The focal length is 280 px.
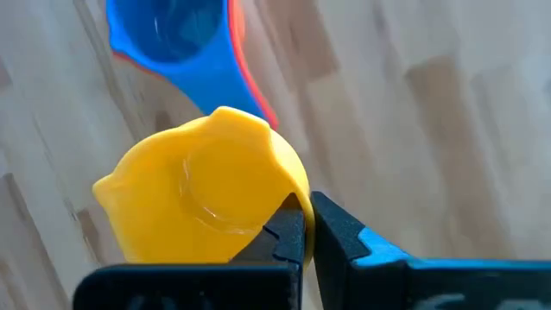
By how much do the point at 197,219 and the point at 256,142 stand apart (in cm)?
5.3

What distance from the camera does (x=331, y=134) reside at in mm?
225

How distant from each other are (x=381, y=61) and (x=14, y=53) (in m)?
0.317

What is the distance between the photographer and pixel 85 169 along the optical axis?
0.833 ft

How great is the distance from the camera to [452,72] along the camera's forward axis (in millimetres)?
209

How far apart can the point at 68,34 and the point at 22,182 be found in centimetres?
14.3

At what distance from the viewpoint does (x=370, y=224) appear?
0.228 metres

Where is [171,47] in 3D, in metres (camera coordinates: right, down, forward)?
(-0.078, -0.080, 0.210)

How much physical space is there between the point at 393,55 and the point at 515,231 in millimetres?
168

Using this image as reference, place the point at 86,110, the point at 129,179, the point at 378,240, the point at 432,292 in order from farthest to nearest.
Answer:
the point at 86,110
the point at 129,179
the point at 378,240
the point at 432,292

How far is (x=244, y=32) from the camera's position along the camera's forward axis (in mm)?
225

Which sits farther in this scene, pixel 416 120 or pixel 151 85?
pixel 151 85

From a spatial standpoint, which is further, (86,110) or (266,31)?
(86,110)

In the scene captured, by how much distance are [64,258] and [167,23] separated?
236 mm

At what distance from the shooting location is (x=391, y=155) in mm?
220

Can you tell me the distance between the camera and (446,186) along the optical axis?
0.714 feet

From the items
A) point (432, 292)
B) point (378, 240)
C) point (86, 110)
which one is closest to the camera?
point (432, 292)

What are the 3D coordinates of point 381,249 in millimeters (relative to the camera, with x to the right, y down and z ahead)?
(24, 21, 62)

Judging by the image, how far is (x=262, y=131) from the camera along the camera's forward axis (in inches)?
3.93

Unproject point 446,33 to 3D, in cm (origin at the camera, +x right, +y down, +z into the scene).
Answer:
(12.9, -9.2, 20.7)

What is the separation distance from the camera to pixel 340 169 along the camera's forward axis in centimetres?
22.6

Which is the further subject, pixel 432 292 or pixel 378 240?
pixel 378 240

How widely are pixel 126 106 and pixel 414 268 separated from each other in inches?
10.25
